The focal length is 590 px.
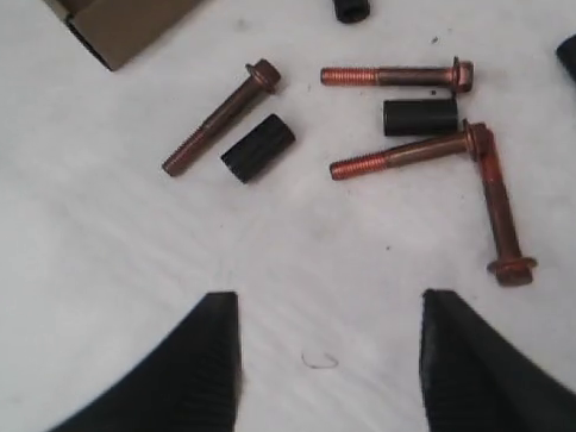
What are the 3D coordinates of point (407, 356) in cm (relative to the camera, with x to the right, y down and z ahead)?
(5.1, 5.9, 25.2)

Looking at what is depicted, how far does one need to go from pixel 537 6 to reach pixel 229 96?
162mm

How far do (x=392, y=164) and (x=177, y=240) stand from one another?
0.350 ft

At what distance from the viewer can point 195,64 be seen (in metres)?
0.306

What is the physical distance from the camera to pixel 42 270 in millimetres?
290

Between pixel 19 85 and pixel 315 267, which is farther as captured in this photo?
pixel 19 85

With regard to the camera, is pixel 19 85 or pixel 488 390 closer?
pixel 488 390

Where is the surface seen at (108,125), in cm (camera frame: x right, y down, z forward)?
(-9.1, -4.6, 30.4)

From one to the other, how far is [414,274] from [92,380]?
0.150 m

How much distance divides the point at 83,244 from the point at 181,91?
8.9 centimetres

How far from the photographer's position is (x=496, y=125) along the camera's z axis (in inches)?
10.69

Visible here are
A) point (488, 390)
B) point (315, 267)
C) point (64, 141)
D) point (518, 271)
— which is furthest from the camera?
point (64, 141)

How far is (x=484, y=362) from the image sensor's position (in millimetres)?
87

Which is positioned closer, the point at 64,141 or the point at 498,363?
the point at 498,363

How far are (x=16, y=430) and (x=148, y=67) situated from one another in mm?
180

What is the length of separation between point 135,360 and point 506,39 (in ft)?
0.760

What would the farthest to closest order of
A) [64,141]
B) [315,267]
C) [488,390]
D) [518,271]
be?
[64,141]
[315,267]
[518,271]
[488,390]

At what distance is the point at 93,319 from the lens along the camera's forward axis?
279mm

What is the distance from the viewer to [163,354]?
9.3 centimetres

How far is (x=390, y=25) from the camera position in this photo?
294mm

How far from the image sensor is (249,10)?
1.015 ft

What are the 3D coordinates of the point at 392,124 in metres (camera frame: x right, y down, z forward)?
(0.048, -0.042, 0.264)

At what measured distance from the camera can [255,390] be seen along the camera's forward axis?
0.851ft
